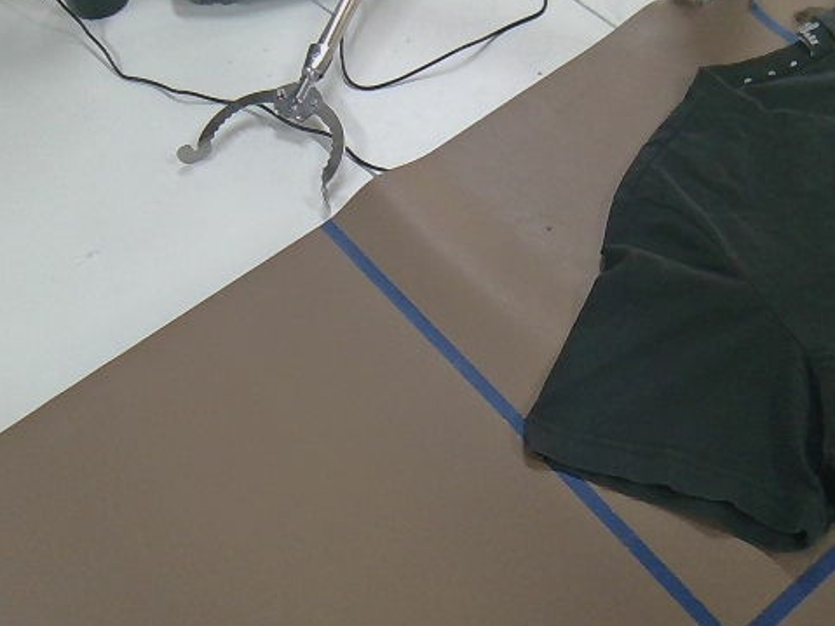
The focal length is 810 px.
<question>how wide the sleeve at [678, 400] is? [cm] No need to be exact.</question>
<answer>About 16 centimeters.</answer>
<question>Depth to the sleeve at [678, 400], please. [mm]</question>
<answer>519 millimeters from the camera.</answer>
